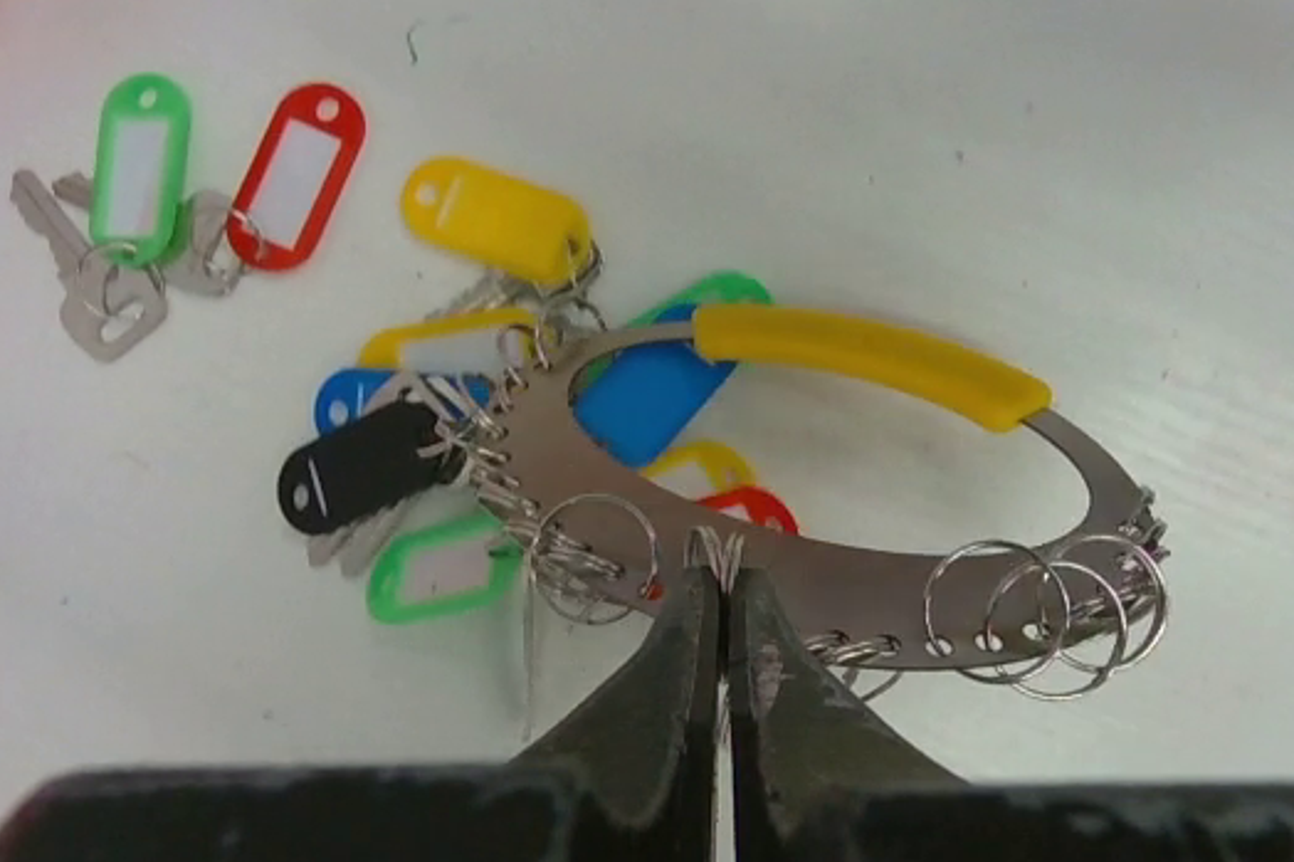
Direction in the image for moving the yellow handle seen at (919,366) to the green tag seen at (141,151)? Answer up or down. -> up
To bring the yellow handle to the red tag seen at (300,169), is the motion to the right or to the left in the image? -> left
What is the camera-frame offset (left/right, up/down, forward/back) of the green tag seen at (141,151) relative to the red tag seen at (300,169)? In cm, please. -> left by 3.9; up by 0.4; back by 0.0
